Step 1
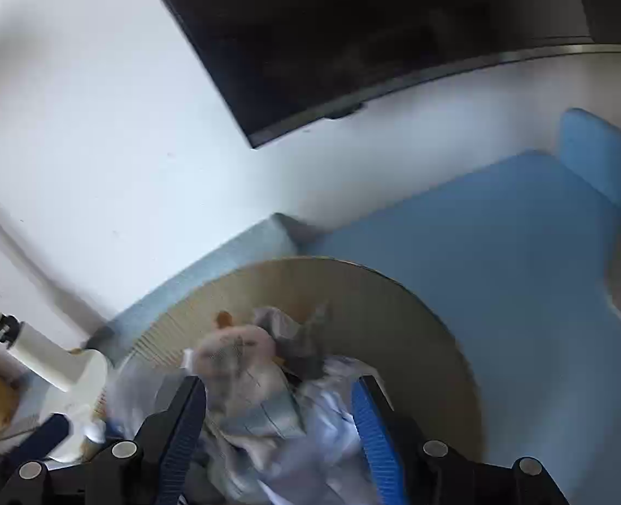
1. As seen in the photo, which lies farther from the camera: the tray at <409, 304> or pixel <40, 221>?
Pixel <40, 221> is further away.
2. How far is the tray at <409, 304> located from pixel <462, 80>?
About 25.3 cm, straight-line.
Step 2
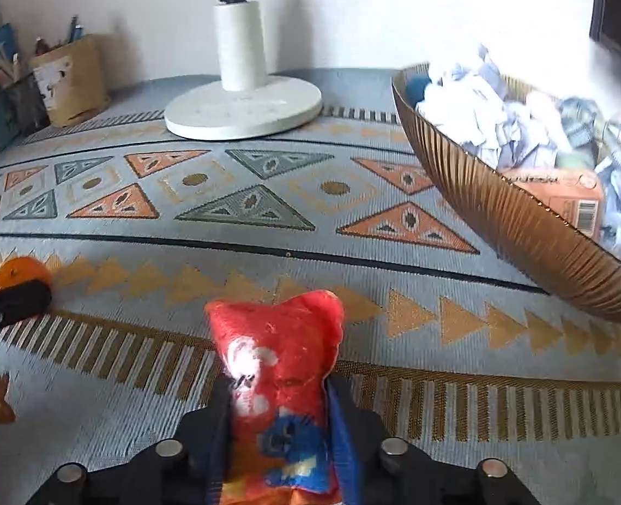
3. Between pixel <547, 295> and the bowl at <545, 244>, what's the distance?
7.8 cm
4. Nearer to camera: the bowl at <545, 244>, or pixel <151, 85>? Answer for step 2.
Pretty sure it's the bowl at <545, 244>.
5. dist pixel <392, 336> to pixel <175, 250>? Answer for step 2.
Estimated: 12.4 cm.
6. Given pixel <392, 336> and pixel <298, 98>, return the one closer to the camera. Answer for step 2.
Should be pixel <392, 336>.
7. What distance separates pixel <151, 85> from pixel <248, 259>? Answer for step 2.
Around 37.4 cm, point to point.
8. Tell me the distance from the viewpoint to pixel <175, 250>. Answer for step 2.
17.9 cm, roughly.
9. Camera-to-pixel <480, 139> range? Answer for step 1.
33.0 cm from the camera.
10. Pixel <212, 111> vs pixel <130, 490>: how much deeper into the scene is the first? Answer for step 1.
My estimate is 21.5 cm.
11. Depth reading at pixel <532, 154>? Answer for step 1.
Looks like 34.1 cm.
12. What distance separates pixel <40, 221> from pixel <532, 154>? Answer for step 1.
Roughly 57.2 cm.
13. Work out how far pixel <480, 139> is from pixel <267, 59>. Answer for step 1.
Just about 27.0 cm.
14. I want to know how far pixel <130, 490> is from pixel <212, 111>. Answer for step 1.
It's about 28.1 cm.
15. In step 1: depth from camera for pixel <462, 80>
28.5 cm.
